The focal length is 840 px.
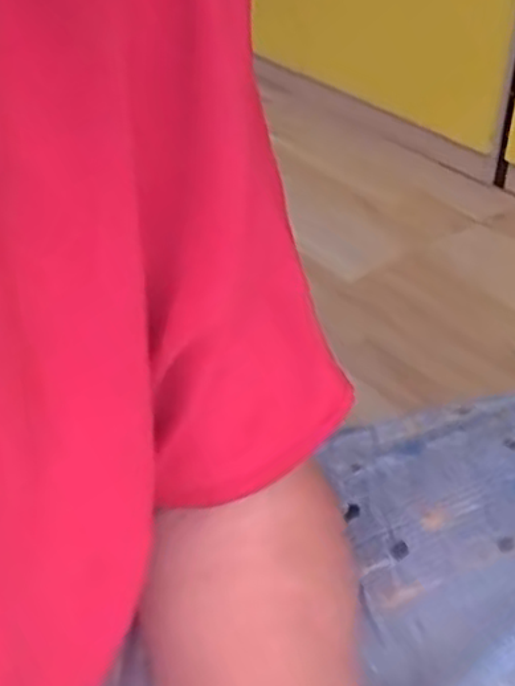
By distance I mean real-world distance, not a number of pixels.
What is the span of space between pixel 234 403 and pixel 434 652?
12.7cm

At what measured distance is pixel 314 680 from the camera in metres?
0.308

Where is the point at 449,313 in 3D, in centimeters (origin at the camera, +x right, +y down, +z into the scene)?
(27.1, -4.2, 118.1)

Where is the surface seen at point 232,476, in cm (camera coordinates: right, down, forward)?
(-1.0, 5.1, 33.1)

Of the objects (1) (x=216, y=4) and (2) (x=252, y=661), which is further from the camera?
(2) (x=252, y=661)

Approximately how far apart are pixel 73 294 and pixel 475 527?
206mm

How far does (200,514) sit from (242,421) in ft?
0.147

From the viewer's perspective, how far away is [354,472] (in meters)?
0.388

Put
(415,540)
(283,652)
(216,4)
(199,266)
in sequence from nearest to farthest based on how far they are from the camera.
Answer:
(216,4), (199,266), (283,652), (415,540)

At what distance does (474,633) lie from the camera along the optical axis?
335mm

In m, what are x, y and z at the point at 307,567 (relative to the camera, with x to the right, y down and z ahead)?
(0.020, 0.086, 0.333)

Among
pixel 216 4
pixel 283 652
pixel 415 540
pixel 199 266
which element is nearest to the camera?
pixel 216 4

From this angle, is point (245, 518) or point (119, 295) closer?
point (119, 295)

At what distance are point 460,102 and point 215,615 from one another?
4.042 feet

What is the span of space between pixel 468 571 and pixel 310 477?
0.073 meters

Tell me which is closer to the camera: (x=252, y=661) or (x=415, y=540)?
(x=252, y=661)

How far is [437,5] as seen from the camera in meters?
1.373

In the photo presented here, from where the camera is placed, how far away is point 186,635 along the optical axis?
33.2 cm

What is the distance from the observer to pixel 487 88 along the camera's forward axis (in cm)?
134.1

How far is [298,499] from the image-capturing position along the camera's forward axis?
1.157 feet

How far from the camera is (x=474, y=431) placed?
37.2 cm

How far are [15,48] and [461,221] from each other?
1213 mm

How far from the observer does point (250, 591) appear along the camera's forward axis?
326 millimetres
